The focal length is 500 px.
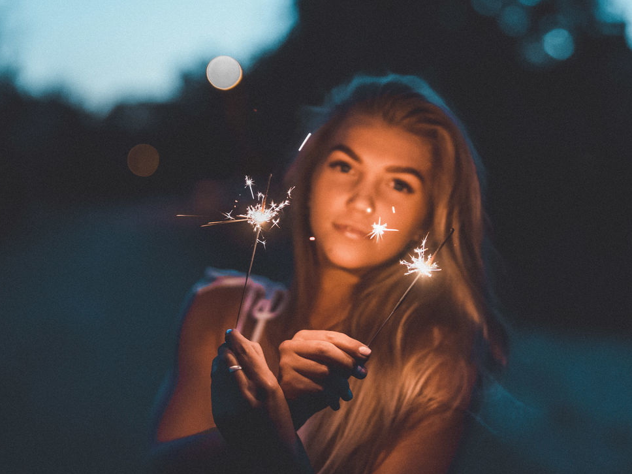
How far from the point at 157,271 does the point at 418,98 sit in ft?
36.8

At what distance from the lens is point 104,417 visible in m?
5.16

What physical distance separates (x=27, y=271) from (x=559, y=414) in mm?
11804

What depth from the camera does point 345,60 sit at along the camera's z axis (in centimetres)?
789

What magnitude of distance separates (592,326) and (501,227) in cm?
233

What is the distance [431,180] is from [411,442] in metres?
0.84

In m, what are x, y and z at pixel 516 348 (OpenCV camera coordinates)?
(3.10, 1.72, 7.65)

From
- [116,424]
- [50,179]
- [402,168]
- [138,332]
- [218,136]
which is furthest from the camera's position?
[50,179]

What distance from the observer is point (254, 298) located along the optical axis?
185cm

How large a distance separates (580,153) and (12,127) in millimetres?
19146

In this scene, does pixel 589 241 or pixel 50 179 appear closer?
pixel 589 241

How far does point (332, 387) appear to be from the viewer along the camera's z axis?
1304 mm

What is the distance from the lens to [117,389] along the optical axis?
5803 mm

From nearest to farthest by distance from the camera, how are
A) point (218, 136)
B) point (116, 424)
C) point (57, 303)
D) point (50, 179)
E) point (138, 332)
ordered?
point (116, 424)
point (138, 332)
point (57, 303)
point (218, 136)
point (50, 179)

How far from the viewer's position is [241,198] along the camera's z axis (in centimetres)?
170

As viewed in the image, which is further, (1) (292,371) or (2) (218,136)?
(2) (218,136)

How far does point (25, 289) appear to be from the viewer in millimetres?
10502

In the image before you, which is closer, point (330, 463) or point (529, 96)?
point (330, 463)

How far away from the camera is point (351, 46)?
7.92 m

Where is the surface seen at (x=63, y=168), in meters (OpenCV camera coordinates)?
(-13.33, -3.64, 26.98)

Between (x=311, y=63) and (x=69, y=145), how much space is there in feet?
66.2

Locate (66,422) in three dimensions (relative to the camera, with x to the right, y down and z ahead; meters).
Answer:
(-2.46, 1.84, 5.06)

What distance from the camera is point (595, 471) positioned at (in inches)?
174
